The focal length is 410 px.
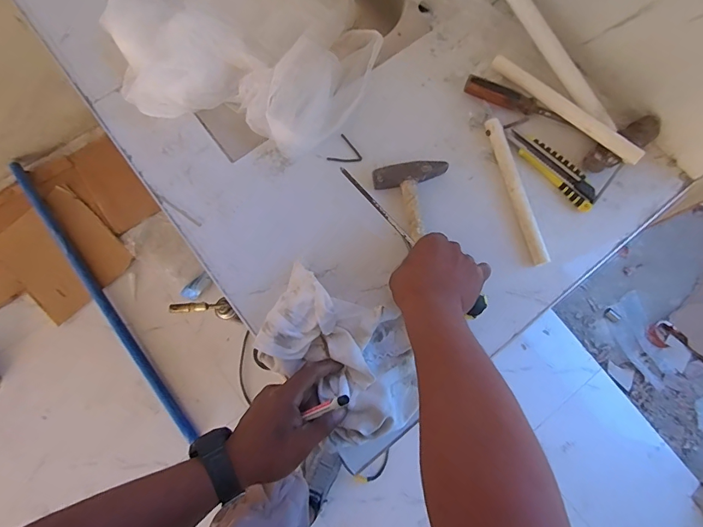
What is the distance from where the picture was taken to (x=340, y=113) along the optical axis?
1.855 ft

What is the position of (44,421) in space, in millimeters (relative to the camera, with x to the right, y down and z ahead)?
(-892, 464, 1263)

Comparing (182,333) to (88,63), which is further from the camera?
(182,333)

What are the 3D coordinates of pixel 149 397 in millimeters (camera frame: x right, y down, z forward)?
(-607, 407, 1292)

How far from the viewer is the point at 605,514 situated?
120.6 centimetres

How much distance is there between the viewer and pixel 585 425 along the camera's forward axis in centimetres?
123.7

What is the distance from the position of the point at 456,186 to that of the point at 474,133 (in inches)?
3.12

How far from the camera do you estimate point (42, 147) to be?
1.389 m

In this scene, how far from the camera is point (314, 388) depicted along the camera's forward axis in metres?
0.471

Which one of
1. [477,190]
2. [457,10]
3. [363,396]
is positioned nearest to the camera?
[363,396]

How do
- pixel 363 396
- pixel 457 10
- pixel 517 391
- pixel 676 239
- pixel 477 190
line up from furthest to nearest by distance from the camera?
pixel 676 239
pixel 517 391
pixel 457 10
pixel 477 190
pixel 363 396

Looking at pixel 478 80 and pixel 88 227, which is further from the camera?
pixel 88 227

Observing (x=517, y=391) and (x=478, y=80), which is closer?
(x=478, y=80)

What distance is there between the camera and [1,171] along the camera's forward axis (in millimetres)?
1360

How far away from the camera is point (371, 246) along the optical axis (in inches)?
21.28

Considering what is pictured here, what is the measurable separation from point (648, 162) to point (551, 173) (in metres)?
0.151

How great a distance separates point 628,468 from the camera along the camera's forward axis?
1.208 meters

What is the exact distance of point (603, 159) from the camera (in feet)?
1.736

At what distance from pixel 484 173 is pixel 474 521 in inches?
16.59

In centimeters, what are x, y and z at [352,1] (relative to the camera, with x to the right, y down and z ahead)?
(0.3, -40.2, 63.4)

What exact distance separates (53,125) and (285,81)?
1.214 metres

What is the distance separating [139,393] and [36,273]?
1.603 ft

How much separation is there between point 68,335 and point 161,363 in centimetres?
28.6
